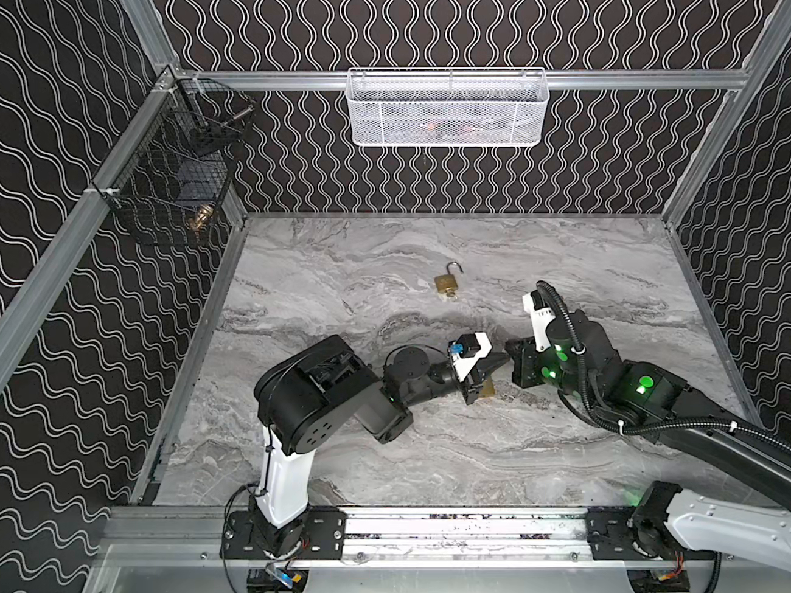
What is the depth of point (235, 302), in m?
1.062
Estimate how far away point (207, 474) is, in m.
0.824
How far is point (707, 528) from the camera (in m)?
0.586
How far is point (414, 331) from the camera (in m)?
1.015
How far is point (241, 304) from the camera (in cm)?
105.1
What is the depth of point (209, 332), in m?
1.030
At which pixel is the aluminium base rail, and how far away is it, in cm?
(378, 542), 76.0 cm
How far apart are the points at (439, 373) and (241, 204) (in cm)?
78.6
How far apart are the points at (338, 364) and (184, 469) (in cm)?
47.5
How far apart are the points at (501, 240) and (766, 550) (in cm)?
79.1
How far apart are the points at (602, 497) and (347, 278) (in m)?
0.699
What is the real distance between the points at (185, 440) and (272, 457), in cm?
41.9
